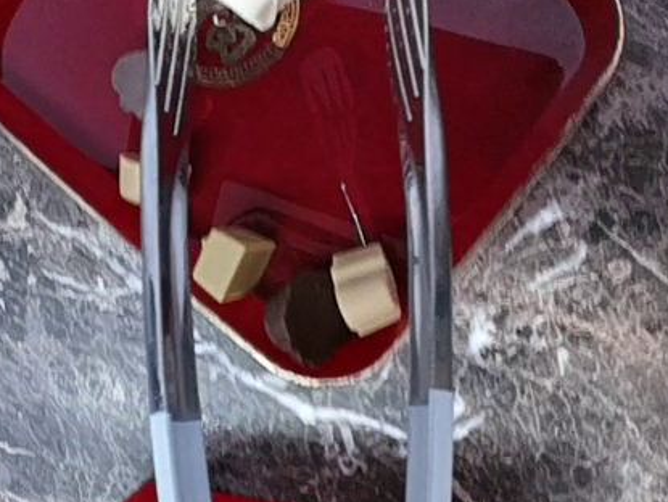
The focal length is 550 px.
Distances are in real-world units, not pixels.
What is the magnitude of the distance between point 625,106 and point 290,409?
162mm

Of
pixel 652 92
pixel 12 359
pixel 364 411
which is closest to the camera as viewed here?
pixel 652 92

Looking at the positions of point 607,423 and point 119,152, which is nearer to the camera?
point 607,423

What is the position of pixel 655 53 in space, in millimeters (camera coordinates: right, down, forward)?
(110, -68, 159)

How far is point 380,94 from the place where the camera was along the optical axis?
0.18 m

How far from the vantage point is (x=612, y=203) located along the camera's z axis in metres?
0.17

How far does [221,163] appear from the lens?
193 mm

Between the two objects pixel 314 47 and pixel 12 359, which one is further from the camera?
pixel 12 359

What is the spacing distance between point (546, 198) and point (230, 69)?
117mm

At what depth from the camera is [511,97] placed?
0.17m

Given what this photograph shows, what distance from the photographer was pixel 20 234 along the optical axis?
0.719ft

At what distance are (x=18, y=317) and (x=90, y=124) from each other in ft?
0.32

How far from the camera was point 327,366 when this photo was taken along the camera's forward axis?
0.18m

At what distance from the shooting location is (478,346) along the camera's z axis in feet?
0.60

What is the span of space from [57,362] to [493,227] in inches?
7.55

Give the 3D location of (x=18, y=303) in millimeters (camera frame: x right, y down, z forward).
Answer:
(-145, 23, 224)

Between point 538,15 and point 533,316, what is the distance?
0.10 metres

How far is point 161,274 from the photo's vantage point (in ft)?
0.25

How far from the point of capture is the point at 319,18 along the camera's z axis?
18.0cm

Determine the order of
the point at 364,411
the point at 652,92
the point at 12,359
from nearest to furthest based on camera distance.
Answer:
the point at 652,92
the point at 364,411
the point at 12,359

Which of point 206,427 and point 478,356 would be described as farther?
point 206,427

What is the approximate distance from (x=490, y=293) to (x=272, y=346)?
75mm

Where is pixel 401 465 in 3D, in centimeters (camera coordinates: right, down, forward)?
(2.6, 8.0, 19.4)
